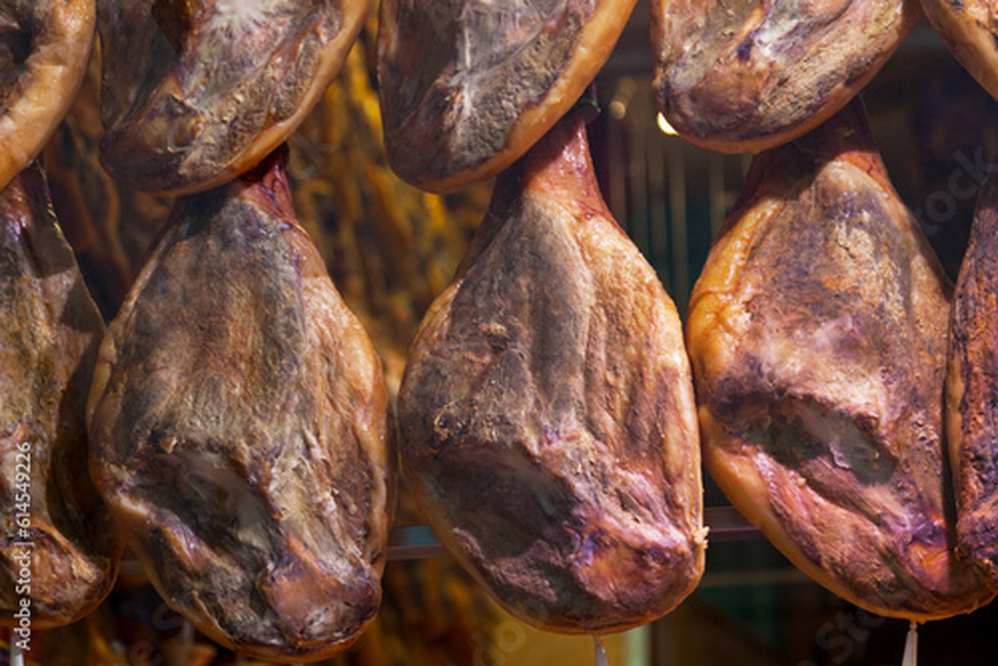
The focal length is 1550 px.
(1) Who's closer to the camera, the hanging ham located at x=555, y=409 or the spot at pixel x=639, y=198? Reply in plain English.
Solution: Of the two, the hanging ham located at x=555, y=409 and the spot at pixel x=639, y=198, the one nearest the camera is the hanging ham located at x=555, y=409.
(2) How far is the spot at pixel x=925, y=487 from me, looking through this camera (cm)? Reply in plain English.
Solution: The camera depth at the spot at pixel x=925, y=487 is 142 centimetres.
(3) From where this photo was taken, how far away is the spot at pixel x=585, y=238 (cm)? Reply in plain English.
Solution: The estimated depth of the spot at pixel x=585, y=238 from the camera is 147 centimetres.
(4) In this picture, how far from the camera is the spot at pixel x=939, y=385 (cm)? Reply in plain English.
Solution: Along the camera's viewing axis, the spot at pixel x=939, y=385 is 144 centimetres out.
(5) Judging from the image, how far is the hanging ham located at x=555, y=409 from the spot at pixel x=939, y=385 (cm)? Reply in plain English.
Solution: distance from the hanging ham located at x=555, y=409 to the spot at pixel x=939, y=385 is roughly 36 centimetres
